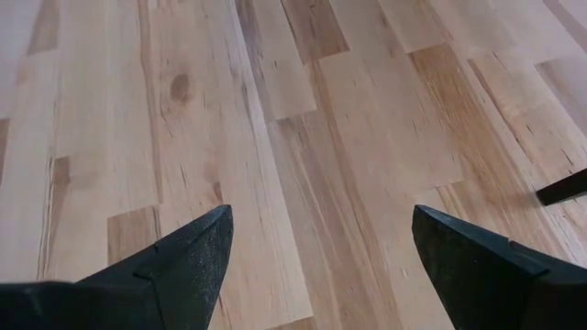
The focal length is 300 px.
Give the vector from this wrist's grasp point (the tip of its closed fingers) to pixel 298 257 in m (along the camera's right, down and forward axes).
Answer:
(-0.010, 0.043, 0.090)

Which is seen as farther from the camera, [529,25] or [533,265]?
[529,25]

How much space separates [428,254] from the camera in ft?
0.313

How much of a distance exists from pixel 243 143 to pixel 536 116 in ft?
0.730

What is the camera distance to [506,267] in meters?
0.065

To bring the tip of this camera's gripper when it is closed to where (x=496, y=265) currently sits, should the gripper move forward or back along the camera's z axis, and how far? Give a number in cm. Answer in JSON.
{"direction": "back", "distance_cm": 4.1}

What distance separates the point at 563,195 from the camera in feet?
0.609

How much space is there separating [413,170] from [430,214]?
0.126 m

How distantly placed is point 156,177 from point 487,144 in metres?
0.250

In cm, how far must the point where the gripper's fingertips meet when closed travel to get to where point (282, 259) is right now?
10.2

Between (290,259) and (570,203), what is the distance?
0.622ft

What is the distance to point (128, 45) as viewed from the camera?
28.5 cm

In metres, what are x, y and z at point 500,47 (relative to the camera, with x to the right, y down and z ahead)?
(0.169, -0.099, 0.247)

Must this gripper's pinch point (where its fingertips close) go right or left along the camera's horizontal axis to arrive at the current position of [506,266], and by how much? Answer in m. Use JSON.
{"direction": "right", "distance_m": 0.036}

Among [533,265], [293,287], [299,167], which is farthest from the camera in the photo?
[299,167]

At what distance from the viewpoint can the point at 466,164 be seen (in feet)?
0.697

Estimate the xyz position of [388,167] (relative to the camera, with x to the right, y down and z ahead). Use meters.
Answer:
(0.066, 0.001, 0.217)

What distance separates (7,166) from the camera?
245mm

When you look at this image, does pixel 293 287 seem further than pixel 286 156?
No

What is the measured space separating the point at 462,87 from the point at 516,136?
5.4 cm

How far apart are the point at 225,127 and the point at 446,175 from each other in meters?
0.171

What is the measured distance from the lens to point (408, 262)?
0.191 metres

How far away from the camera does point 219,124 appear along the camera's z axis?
0.243m

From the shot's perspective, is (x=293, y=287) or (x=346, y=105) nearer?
(x=293, y=287)

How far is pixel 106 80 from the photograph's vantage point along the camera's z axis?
0.271 meters

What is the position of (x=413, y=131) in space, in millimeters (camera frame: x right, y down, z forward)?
(87, -26, 226)

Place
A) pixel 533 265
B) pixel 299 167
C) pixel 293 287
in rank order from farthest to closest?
pixel 299 167 → pixel 293 287 → pixel 533 265
